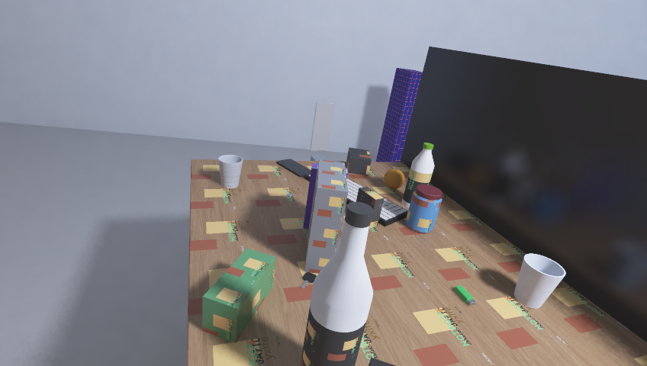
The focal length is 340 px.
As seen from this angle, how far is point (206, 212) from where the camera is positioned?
0.90 m

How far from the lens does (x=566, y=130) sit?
83.7 centimetres

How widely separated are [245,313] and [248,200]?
46.7 cm

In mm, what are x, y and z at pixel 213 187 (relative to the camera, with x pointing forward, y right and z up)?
(1032, -332, -15)

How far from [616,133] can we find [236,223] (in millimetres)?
886

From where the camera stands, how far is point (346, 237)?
392 mm

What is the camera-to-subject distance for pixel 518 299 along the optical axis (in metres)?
0.75

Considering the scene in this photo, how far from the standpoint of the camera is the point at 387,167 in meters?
1.42

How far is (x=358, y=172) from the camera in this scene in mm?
1300

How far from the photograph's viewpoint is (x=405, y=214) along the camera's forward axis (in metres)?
1.02

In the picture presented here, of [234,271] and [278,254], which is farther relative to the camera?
[278,254]

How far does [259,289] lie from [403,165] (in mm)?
1015

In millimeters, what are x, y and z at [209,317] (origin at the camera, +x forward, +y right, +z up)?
(547, -182, -215)

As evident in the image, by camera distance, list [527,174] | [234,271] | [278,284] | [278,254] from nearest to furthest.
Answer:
[234,271], [278,284], [278,254], [527,174]

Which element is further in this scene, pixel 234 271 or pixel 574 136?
pixel 574 136

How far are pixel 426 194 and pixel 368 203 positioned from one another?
153mm

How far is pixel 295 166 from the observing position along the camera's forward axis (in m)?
1.26

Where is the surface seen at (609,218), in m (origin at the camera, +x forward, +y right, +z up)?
(0.752, 0.627, -0.078)

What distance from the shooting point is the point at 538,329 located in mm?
679

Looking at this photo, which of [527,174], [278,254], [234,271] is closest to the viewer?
[234,271]

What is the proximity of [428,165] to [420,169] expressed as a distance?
25mm

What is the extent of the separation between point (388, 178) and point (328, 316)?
0.83 m
